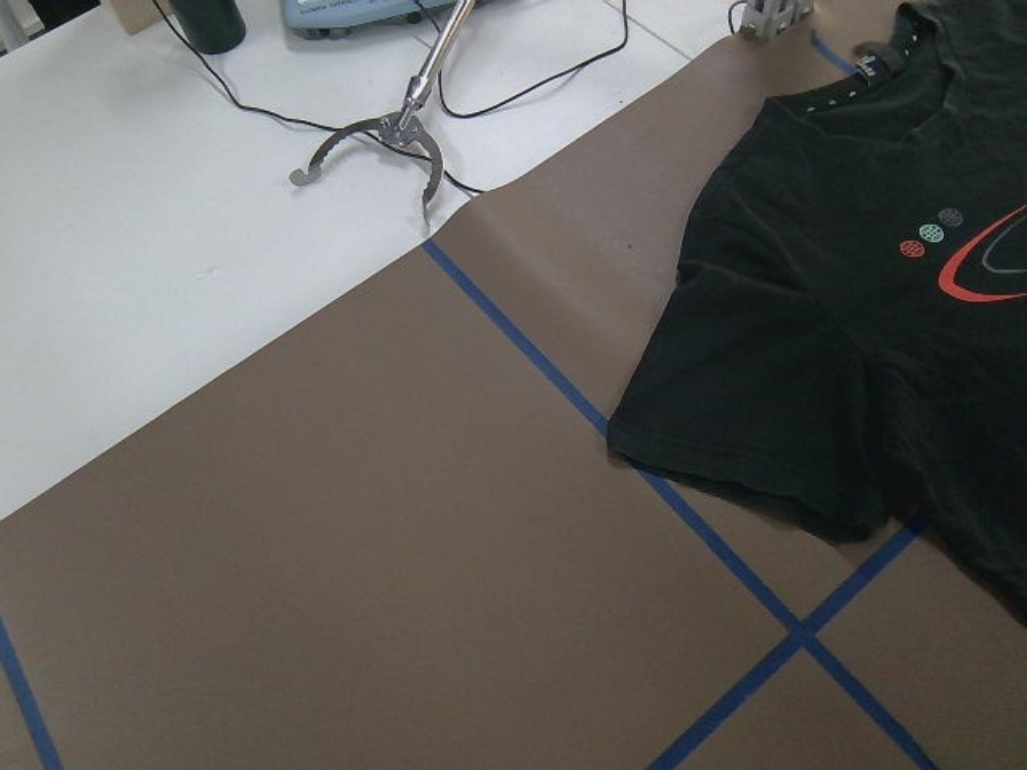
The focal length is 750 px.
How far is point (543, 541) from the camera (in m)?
0.489
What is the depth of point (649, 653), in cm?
45.2
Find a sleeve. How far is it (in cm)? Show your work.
Pixel: (743, 408)
Endpoints: (654, 332), (874, 418)
Span in pixels = sqrt((874 - 654)^2 + (418 - 332)^2) = 236 px
Real span: about 16.0 cm
Distance from the camera = focal length * real span / span in pixels = 750 * 16.0 / 236 = 50.8 cm
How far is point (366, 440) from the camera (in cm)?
53.3
